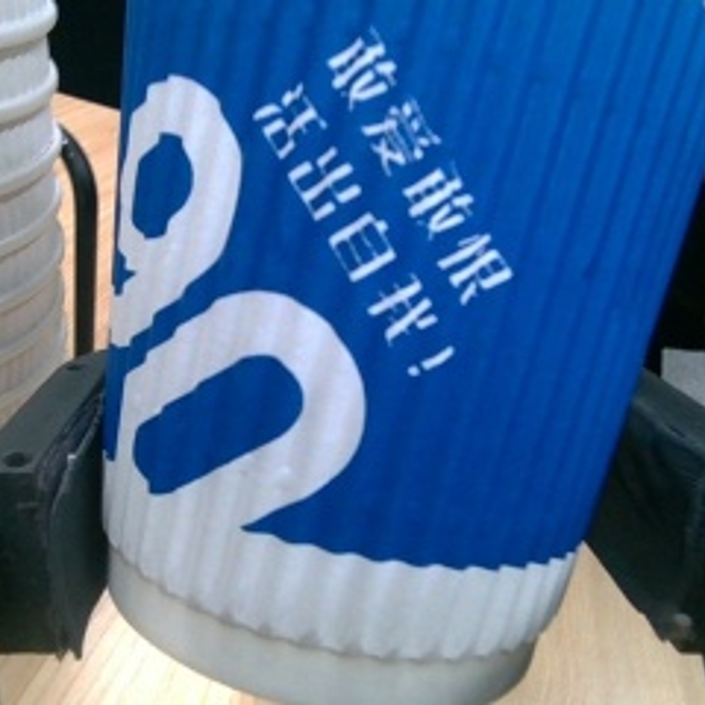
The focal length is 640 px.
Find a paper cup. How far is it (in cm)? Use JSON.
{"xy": [409, 183], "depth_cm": 5.3}
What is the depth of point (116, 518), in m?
0.073
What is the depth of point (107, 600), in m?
0.205
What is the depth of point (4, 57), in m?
0.126
